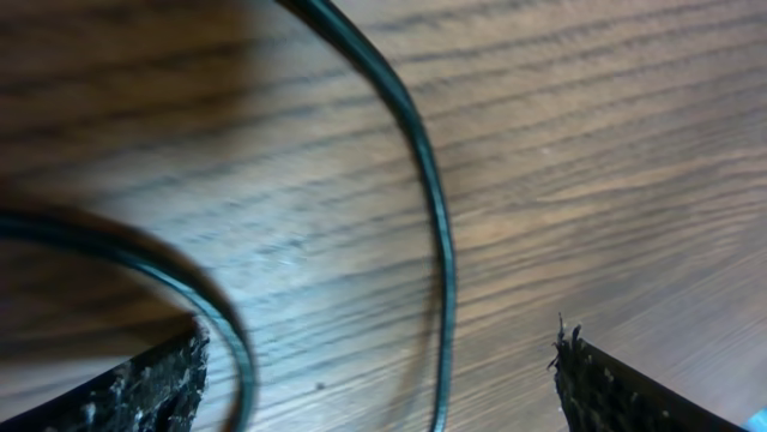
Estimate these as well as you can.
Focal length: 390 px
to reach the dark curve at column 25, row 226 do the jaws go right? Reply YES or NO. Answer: NO
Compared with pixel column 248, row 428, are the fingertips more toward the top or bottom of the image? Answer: Top.
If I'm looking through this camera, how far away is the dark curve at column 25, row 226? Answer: Roughly 2.7 inches.
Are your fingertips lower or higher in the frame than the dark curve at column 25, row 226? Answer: Lower.
